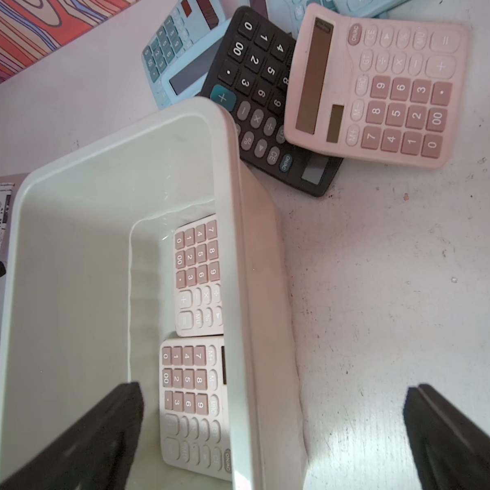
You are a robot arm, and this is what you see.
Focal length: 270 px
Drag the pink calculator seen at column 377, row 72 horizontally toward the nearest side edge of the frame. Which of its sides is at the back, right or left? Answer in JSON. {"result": "left"}
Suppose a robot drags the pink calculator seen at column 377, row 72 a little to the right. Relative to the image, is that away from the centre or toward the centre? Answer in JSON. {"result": "away from the centre"}
